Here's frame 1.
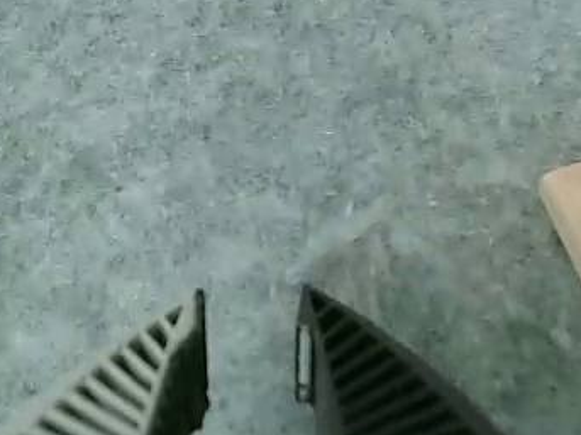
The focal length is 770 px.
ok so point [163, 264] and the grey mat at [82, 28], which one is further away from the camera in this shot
the grey mat at [82, 28]
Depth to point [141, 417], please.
~3.8 inches
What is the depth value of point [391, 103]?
~7.6 inches
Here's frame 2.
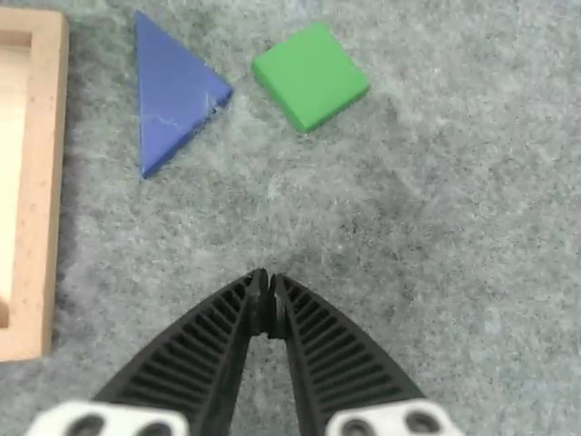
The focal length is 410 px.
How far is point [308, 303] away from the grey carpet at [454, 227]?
~3.6 inches
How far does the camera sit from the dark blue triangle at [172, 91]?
~6.3 inches
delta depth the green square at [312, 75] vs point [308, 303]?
~2.1 inches
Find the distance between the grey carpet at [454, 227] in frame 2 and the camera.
~7.0 inches
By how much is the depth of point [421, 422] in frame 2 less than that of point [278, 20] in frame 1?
5.3 inches
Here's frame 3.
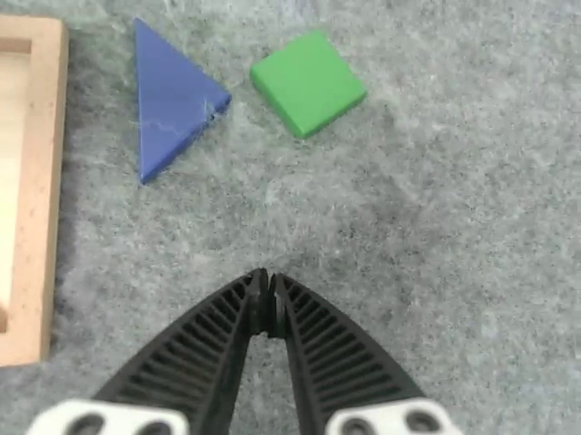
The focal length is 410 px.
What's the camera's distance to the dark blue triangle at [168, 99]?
~6.4 inches
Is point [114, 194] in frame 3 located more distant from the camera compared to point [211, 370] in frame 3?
yes
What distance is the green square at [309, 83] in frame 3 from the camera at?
~6.9 inches
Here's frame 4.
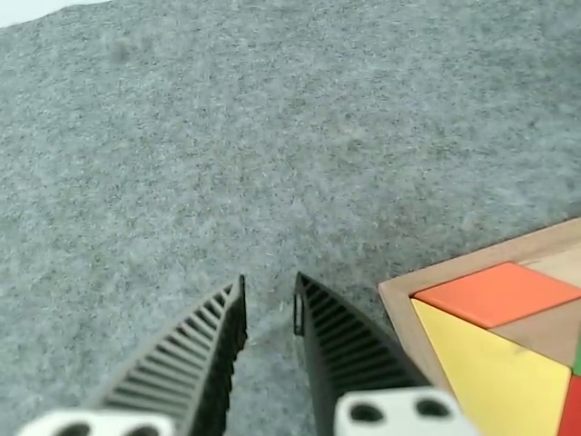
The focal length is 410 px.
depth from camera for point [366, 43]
~9.3 inches
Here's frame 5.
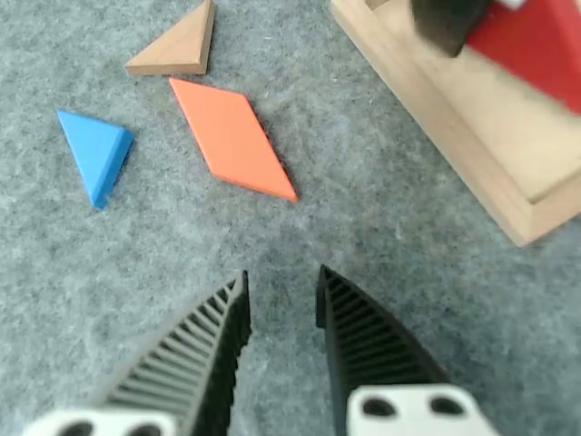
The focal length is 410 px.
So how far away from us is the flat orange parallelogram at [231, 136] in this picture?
~6.7 inches
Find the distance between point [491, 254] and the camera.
~6.0 inches
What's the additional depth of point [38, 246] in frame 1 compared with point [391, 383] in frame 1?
~3.3 inches
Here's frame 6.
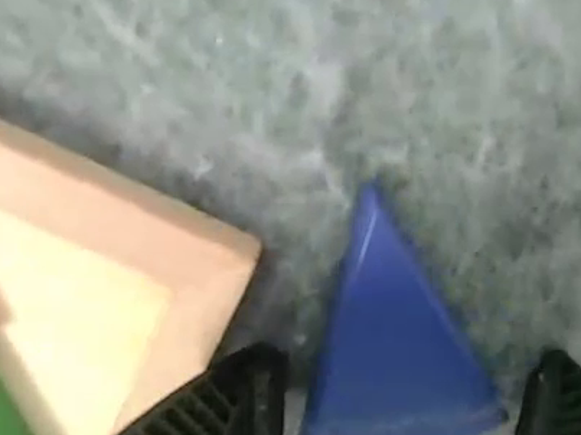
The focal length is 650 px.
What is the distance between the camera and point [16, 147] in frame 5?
~7.4 inches
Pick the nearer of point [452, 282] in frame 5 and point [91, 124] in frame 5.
point [452, 282] in frame 5
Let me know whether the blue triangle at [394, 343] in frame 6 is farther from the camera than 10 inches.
no
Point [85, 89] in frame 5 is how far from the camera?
~7.5 inches
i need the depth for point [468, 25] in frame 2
~8.1 inches
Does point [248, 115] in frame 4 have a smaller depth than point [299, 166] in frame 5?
no
